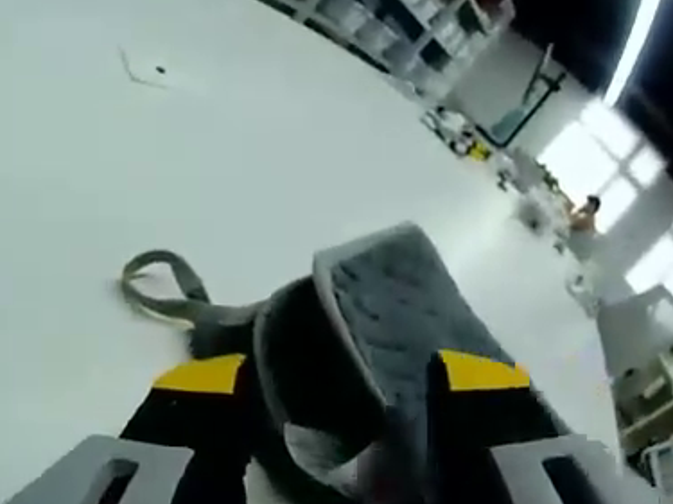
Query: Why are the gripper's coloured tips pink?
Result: They're yellow, not pink.
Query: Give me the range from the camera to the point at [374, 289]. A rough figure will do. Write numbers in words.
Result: one hundred seventy-three millimetres
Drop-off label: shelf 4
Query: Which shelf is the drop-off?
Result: Shelf 4
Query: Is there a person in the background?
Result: Yes, a person is visible in the background.
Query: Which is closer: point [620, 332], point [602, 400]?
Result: point [602, 400]
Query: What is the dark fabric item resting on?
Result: A white surface
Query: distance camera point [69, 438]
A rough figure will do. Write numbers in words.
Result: eighty-five millimetres
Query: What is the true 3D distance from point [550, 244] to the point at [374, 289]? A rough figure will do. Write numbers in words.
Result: one thousand two hundred seventy-six millimetres
